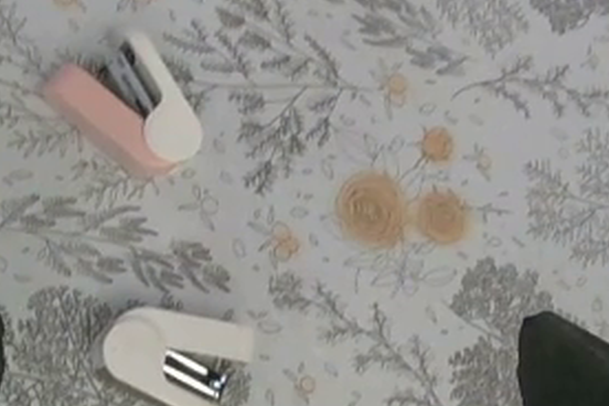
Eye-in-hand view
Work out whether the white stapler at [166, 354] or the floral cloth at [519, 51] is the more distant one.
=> The floral cloth
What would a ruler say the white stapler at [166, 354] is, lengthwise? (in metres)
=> 0.06 metres
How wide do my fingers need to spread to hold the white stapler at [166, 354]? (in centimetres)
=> 4 centimetres
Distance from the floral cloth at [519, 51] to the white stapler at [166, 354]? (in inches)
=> 11 inches
